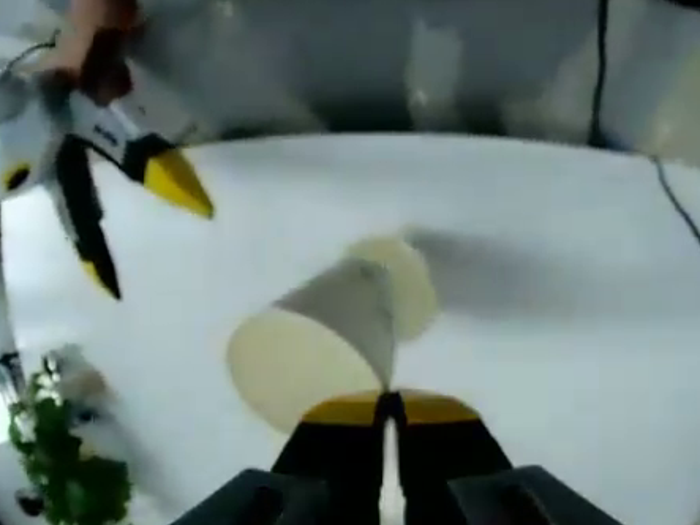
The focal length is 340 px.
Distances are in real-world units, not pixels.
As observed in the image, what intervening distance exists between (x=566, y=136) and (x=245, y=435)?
1.608 ft

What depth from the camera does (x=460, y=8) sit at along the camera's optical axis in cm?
15.5

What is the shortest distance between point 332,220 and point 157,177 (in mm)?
167

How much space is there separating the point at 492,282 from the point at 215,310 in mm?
296

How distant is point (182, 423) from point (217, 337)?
0.203m

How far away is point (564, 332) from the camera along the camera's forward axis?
0.784 feet

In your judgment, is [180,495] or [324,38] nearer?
[324,38]

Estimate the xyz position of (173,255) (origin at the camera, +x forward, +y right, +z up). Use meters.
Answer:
(0.383, -0.224, 0.007)

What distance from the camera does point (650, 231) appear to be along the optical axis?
200mm

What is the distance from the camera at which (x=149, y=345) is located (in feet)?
1.422

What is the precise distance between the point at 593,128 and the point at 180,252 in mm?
454

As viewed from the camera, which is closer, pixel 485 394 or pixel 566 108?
pixel 566 108

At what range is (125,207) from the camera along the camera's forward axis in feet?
1.368

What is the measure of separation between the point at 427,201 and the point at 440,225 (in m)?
0.022

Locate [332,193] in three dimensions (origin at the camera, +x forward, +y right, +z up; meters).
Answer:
(0.297, -0.016, 0.061)

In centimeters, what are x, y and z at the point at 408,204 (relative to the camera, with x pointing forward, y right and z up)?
(27.4, 4.8, 4.8)

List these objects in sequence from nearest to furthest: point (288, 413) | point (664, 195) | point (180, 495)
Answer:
point (288, 413)
point (664, 195)
point (180, 495)

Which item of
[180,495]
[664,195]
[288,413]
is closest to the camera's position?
[288,413]

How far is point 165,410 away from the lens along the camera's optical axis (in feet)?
1.472

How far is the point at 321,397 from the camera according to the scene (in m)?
0.129

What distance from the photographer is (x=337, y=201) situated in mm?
296

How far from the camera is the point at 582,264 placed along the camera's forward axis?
0.228m

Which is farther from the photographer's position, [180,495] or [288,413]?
[180,495]
